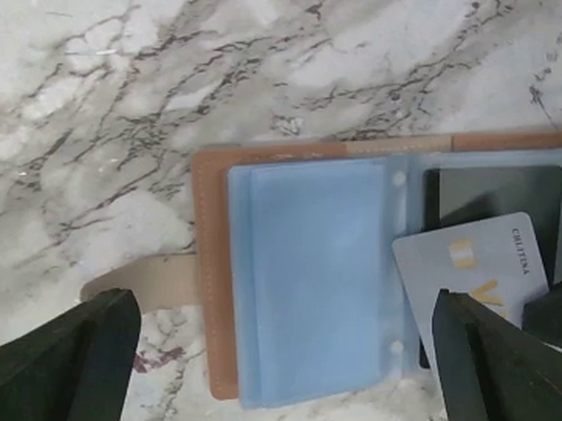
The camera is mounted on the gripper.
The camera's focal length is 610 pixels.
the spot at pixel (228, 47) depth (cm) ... 22.3
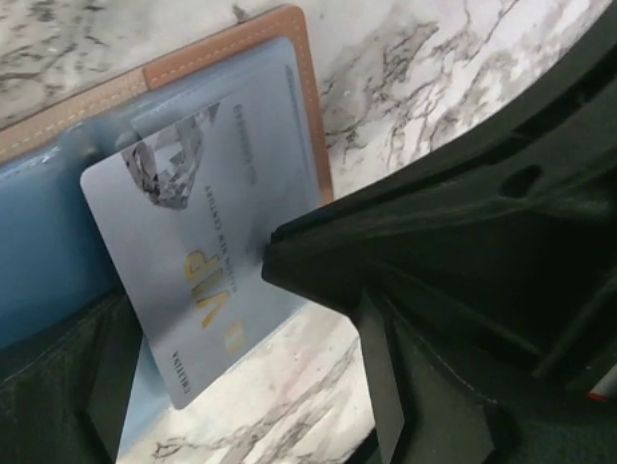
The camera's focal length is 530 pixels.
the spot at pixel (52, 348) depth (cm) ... 9.2
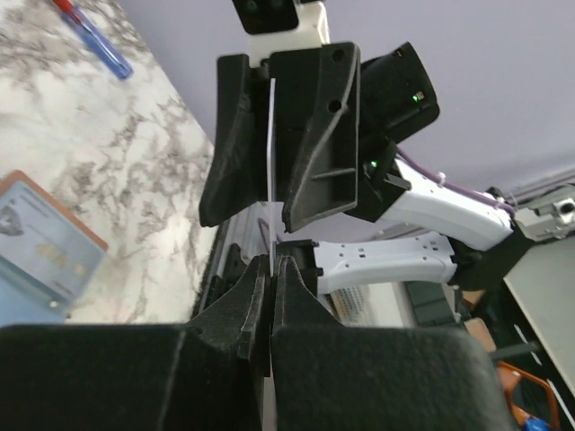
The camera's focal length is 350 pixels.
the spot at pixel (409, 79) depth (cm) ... 28.7
